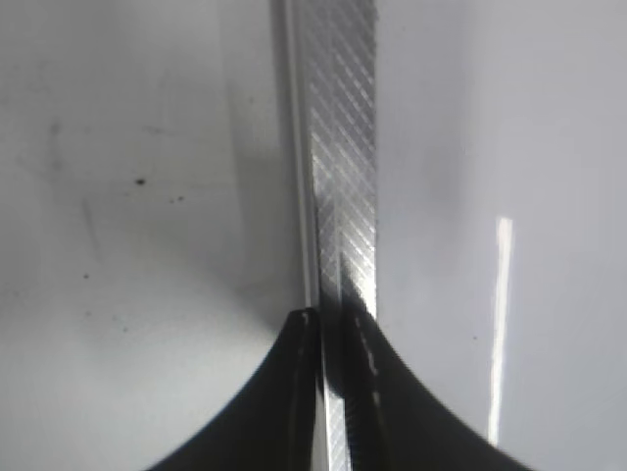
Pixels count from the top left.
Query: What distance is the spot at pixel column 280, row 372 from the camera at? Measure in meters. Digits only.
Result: 0.088
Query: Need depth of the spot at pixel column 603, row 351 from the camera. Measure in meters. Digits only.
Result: 0.168
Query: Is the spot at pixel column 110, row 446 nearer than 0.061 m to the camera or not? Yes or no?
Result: No
